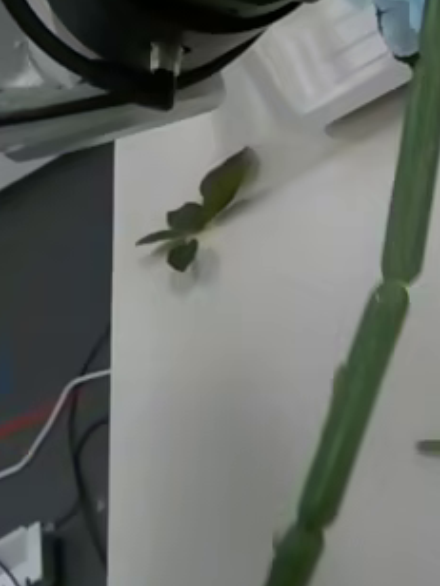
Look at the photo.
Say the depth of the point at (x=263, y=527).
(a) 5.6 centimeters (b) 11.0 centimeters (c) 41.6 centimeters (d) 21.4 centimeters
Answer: (c) 41.6 centimeters
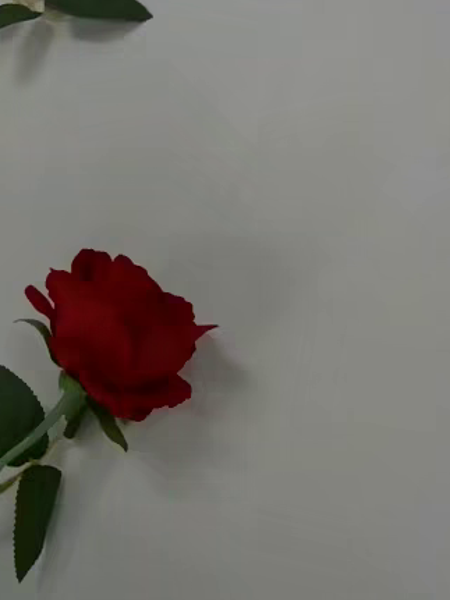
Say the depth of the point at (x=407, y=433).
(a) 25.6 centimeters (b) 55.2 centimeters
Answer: (a) 25.6 centimeters
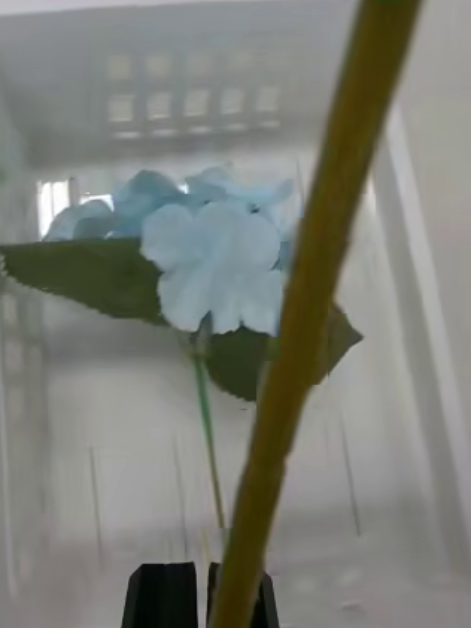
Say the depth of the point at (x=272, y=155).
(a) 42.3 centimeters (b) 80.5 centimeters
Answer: (a) 42.3 centimeters
